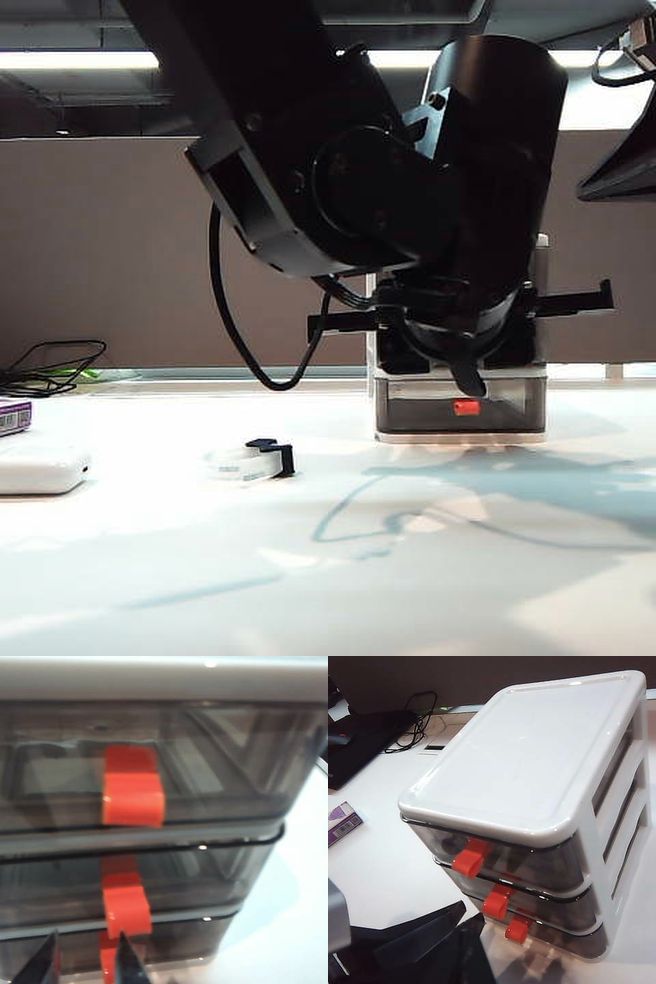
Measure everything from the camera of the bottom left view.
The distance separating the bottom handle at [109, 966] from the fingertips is 6.5 cm.
